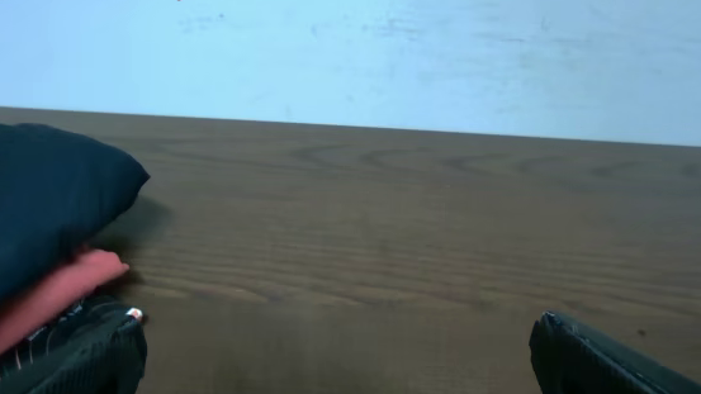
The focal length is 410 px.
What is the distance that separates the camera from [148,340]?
0.282m

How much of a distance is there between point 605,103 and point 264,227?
53.0 cm

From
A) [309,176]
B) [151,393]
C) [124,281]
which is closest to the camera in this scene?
[151,393]

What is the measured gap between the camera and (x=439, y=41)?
0.557 meters

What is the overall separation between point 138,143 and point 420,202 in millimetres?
368

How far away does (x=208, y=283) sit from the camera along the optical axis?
0.331m

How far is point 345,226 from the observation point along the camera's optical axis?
0.409 meters

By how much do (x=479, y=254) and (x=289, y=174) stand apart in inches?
9.09

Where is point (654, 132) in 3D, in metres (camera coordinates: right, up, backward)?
(0.464, 0.099, -0.632)

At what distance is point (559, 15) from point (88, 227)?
0.587 meters

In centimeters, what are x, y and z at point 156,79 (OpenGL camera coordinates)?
(-28.3, 17.2, -58.7)

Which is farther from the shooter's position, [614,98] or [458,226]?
[614,98]

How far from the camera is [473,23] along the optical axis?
54.4 cm

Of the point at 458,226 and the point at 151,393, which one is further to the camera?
the point at 458,226

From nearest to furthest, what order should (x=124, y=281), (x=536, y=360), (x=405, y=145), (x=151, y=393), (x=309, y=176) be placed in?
(x=536, y=360) < (x=151, y=393) < (x=124, y=281) < (x=309, y=176) < (x=405, y=145)

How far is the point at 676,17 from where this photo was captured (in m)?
0.544

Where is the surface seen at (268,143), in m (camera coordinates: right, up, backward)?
(-0.111, 0.072, -0.552)

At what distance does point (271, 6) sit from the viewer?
53.2cm

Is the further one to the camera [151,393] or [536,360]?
[151,393]

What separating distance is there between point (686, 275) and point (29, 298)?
1.728ft

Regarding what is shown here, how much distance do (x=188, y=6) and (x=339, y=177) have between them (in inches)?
12.15

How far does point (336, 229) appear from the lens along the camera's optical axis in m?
0.404

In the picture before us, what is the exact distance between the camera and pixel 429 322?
1.031 ft
